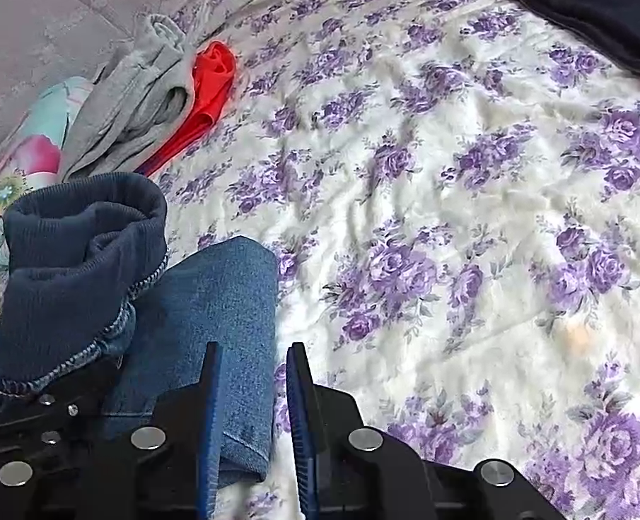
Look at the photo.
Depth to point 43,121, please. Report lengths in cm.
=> About 67.8 cm.
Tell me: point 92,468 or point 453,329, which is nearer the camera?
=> Point 92,468.
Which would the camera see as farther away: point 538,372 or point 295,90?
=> Point 295,90.
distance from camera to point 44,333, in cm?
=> About 14.7 cm.
